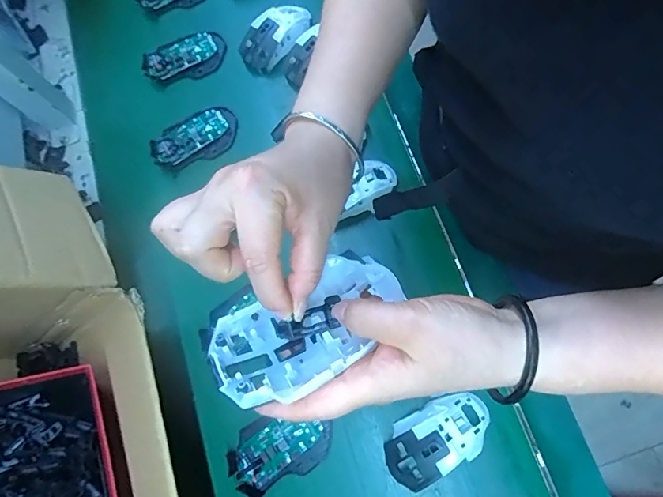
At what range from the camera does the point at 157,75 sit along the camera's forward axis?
2.180 ft

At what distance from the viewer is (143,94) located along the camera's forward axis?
658 mm

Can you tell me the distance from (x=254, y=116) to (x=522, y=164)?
17.05 inches

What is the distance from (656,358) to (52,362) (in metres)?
0.559

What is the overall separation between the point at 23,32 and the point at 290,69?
40.4cm

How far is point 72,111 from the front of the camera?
665mm

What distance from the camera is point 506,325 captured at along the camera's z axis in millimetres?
233

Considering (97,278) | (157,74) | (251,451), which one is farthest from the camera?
(157,74)

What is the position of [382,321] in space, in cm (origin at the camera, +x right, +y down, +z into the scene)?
(2.7, 3.8, 23.4)

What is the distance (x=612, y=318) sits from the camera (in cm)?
24.2

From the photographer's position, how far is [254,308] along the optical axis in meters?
0.271

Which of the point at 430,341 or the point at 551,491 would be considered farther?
the point at 551,491

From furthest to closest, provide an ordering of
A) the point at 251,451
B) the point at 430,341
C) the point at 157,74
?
1. the point at 157,74
2. the point at 251,451
3. the point at 430,341

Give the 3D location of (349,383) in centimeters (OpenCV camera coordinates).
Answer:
(1.0, 7.2, 23.9)

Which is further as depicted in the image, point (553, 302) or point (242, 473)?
point (242, 473)

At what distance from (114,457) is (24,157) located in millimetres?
420

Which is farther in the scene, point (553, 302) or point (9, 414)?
point (9, 414)

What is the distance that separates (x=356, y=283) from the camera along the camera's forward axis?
0.291 m

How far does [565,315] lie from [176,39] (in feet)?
2.143

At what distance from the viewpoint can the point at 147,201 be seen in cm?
60.6

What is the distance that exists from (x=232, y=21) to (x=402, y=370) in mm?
624

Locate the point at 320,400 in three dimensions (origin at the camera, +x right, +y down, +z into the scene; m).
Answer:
(-0.005, 0.082, 0.245)

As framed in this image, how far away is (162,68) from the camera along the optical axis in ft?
2.170
